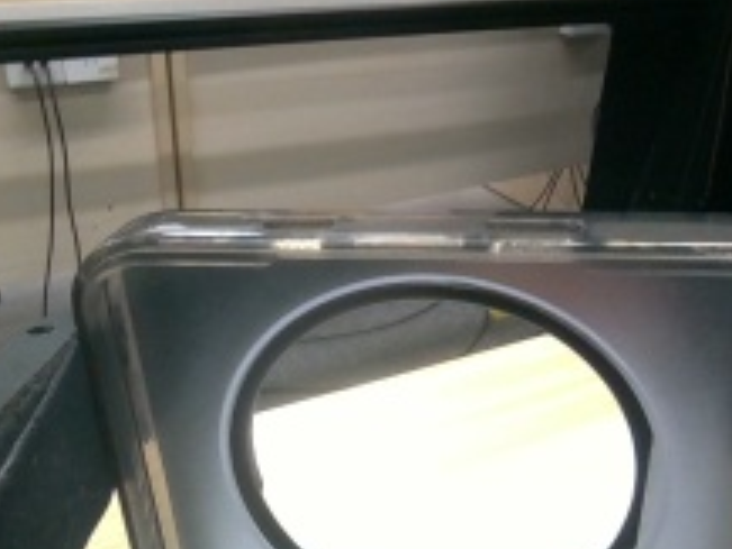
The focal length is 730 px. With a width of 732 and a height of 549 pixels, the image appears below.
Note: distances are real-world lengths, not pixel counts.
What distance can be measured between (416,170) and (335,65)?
1.153ft

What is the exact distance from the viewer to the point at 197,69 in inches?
52.59

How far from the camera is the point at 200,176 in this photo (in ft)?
4.695

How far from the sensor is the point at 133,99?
1.274 meters

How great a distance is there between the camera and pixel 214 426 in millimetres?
82

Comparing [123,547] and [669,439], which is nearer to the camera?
[669,439]

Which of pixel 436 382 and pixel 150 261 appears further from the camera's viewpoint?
pixel 436 382

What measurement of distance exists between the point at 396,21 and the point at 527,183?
118.5 centimetres

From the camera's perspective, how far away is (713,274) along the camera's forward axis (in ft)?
0.236

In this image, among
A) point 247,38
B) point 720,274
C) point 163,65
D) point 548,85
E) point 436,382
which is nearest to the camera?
point 720,274

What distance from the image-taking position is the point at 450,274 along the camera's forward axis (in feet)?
0.244

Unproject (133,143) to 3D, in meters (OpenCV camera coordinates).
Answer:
(-0.420, -0.237, 1.308)

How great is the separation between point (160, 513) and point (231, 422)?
0.016m

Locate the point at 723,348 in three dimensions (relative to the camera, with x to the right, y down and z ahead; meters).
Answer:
(0.036, 0.007, 0.074)

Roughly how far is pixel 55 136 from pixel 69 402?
1.264 metres

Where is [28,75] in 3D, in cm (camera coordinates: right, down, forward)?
(-54.2, -31.9, 115.8)

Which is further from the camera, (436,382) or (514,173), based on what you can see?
(514,173)

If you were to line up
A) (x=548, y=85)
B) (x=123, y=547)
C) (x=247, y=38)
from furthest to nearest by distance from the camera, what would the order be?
(x=548, y=85) > (x=247, y=38) > (x=123, y=547)

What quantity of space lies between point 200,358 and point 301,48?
1.433m

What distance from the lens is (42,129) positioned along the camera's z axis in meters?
1.204

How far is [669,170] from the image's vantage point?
1.502m

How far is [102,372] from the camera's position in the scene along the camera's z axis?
0.080 meters
